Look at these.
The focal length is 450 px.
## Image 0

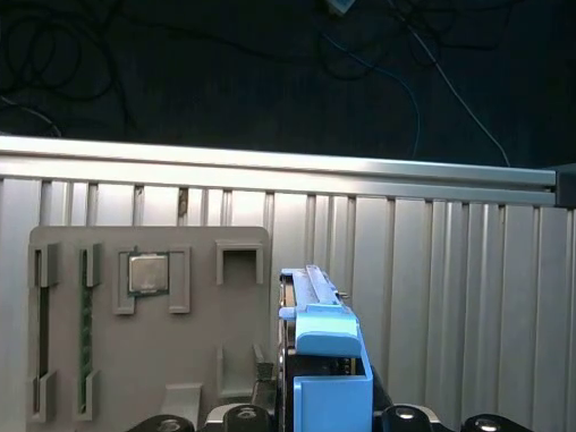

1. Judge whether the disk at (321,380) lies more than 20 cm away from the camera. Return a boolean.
False
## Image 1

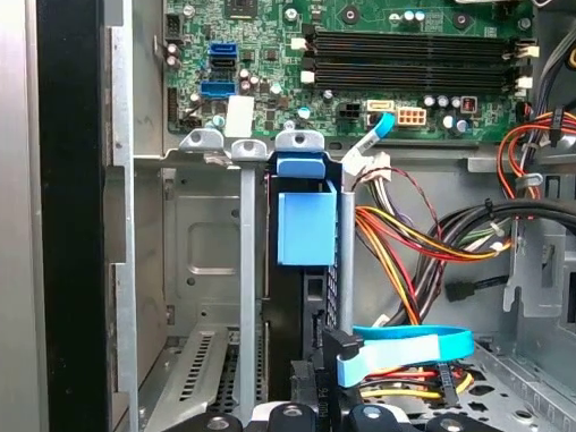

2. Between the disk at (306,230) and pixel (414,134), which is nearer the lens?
The disk at (306,230), by the look of it.
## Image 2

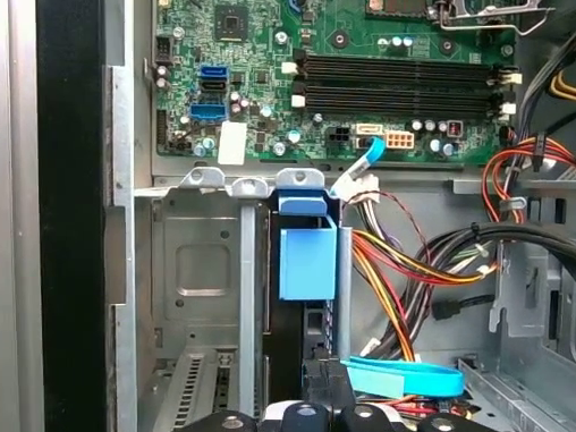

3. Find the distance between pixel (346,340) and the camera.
Around 17.6 cm.
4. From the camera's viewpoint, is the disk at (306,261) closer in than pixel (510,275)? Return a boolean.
True
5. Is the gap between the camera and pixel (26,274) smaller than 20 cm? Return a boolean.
False
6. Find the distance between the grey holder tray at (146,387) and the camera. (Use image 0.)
Its depth is about 39.9 cm.
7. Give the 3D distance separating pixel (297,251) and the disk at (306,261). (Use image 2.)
It comes to 0.5 cm.
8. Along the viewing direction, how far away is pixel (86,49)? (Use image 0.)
It's 119.9 cm away.
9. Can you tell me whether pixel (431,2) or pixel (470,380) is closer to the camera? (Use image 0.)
Pixel (470,380) is closer.
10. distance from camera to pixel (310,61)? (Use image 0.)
It's 128.5 cm away.
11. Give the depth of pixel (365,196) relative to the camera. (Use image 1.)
I'd say 31.1 cm.
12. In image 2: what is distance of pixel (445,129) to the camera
About 30.1 cm.
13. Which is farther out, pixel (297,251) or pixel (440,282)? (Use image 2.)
I think pixel (440,282).
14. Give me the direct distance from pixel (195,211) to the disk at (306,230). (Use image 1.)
Approximately 16.9 cm.
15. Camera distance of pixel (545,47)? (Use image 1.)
It's roughly 31.0 cm from the lens.
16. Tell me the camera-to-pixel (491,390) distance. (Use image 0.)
The camera is 45.4 cm from pixel (491,390).
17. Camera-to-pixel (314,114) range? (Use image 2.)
Its depth is about 29.9 cm.
